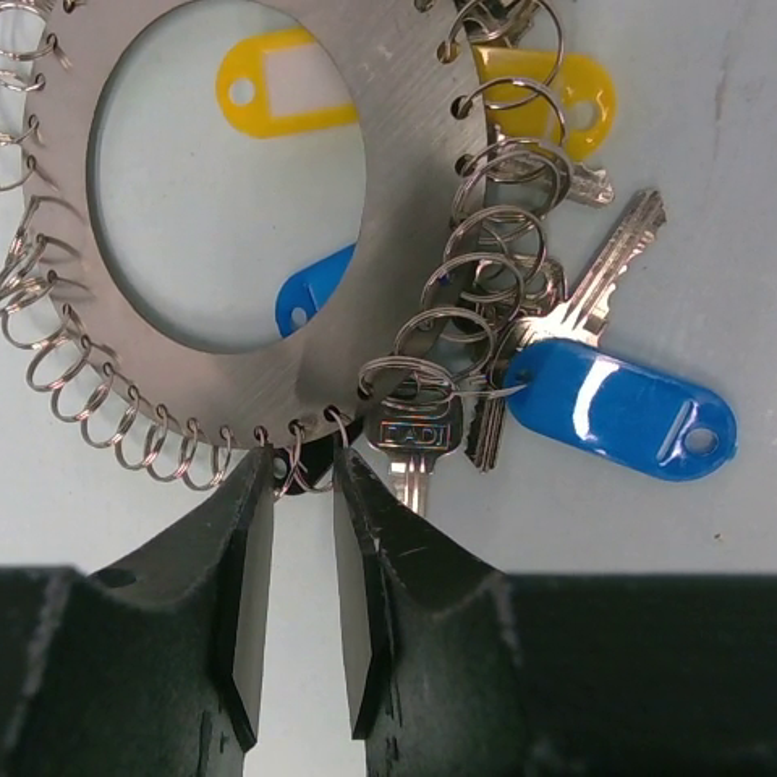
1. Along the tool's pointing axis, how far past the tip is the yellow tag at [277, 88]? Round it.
Approximately 0.08 m
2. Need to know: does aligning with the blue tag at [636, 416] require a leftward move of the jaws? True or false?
False
